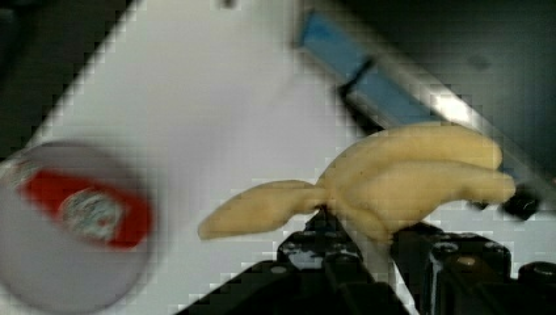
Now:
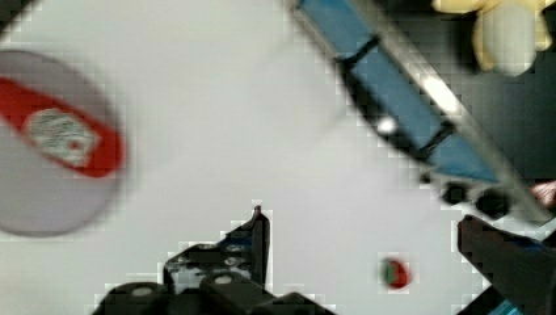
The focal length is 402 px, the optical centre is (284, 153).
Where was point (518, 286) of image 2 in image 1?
on the gripper
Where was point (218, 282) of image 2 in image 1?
on the gripper
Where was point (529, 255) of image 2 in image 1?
on the gripper
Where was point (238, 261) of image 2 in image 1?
on the gripper
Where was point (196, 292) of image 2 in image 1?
on the gripper
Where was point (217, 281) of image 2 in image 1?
on the gripper
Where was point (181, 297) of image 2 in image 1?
on the gripper
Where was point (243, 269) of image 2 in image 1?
on the gripper
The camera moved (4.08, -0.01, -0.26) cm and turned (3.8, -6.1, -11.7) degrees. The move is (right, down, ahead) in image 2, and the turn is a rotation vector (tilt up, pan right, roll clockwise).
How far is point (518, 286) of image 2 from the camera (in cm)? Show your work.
Same point in image 1: it moves with the camera, so can't triangulate
Depth ≈ 12.9 cm
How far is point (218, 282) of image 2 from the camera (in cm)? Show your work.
Same point in image 1: it moves with the camera, so can't triangulate
Depth ≈ 10.0 cm
